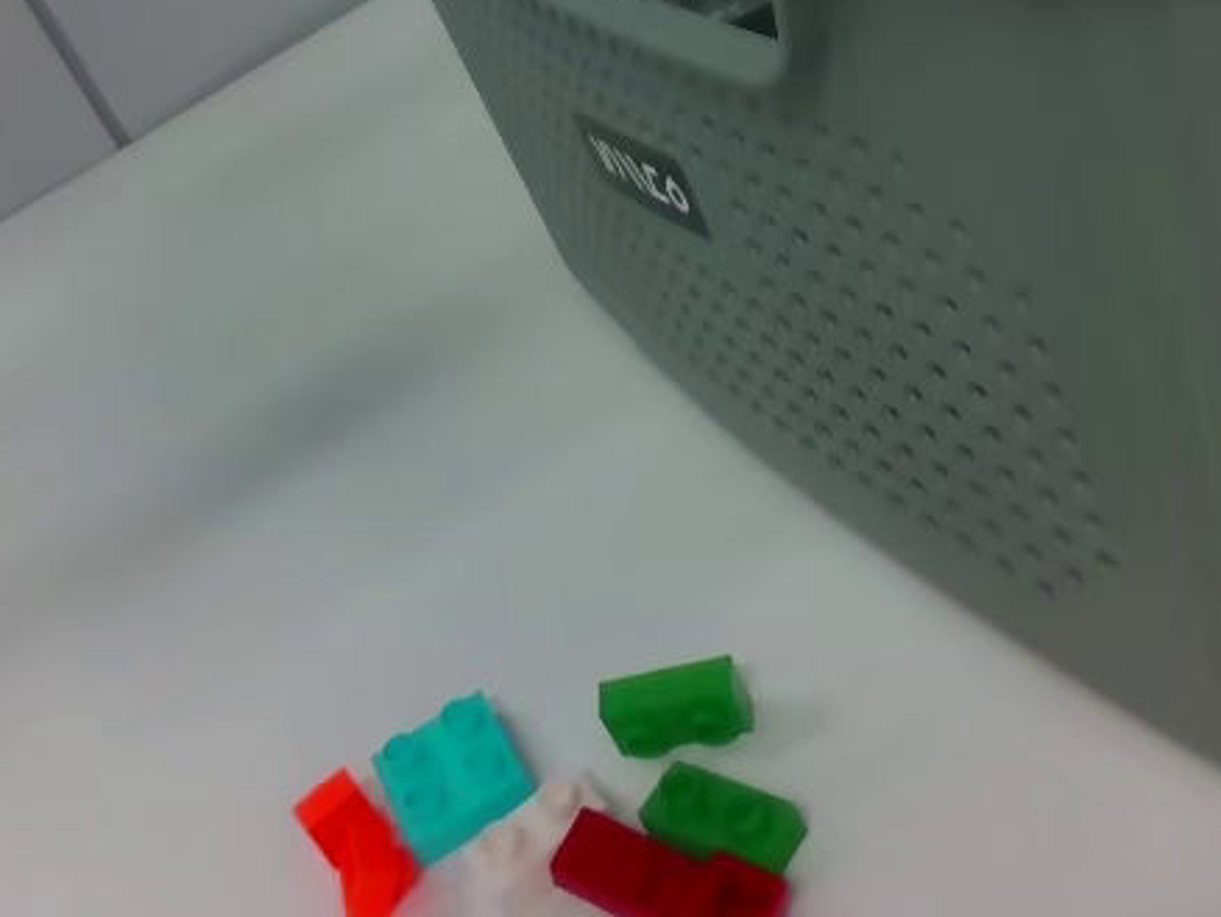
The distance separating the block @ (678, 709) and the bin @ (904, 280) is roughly 13.2cm.
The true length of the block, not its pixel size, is 3.3cm.
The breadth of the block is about 1.8cm.
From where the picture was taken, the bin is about 29.8cm away.
